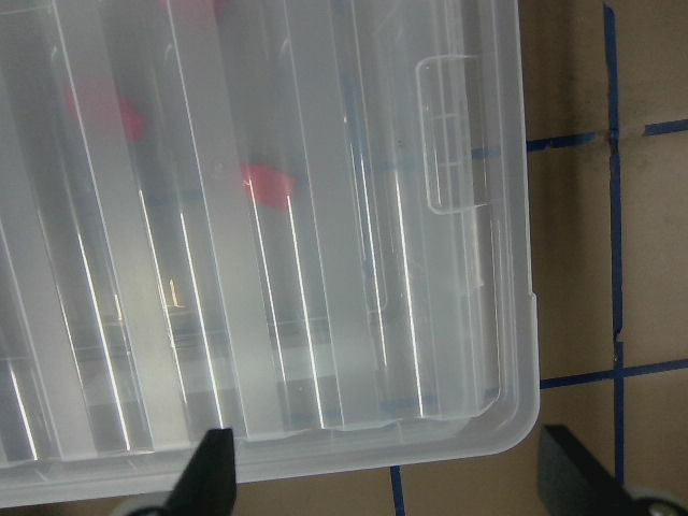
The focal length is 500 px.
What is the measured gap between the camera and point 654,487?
53.0cm

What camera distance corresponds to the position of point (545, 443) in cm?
13.9

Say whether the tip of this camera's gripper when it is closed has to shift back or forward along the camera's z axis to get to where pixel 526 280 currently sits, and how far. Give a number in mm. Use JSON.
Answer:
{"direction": "forward", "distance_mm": 126}

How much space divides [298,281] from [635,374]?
14.99 inches

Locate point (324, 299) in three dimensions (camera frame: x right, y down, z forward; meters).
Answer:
(-0.018, 0.030, 0.333)

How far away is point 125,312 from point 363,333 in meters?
0.16

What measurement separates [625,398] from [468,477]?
18.1 centimetres

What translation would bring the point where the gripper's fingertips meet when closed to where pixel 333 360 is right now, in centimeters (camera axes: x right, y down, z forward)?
(-2.2, 1.2, 17.8)

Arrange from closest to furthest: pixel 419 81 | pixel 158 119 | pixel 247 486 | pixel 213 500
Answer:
pixel 213 500 → pixel 419 81 → pixel 158 119 → pixel 247 486

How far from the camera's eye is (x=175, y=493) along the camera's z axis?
0.11 m

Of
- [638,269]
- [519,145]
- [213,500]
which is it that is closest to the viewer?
[213,500]

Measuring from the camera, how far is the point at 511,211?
0.28 m

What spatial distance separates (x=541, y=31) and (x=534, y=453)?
411mm

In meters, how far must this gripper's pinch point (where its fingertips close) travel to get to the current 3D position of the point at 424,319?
0.17

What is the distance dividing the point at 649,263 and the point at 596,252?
0.183ft

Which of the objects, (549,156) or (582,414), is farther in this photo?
(582,414)

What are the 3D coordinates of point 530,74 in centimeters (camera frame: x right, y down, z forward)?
(16.0, -16.0, 44.1)

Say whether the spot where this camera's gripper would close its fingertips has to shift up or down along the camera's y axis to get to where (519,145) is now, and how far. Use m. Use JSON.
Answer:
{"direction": "up", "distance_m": 0.120}

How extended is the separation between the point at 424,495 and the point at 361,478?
0.225 ft

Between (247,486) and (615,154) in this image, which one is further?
(247,486)

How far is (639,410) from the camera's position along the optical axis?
1.676 feet

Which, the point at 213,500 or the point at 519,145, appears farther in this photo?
the point at 519,145

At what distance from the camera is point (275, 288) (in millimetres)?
333

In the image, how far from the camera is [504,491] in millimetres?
525

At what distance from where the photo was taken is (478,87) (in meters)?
0.28

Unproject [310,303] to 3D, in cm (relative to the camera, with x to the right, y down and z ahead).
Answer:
(-2.7, 3.3, 33.4)

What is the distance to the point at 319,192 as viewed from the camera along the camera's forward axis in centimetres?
32.1
